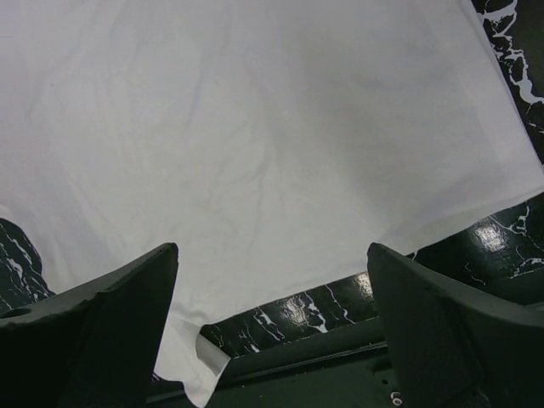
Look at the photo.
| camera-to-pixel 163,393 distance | 55.3 centimetres |
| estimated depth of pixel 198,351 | 43.5 centimetres |
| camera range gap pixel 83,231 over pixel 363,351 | 11.2 centimetres |
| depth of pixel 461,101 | 24.5 centimetres |
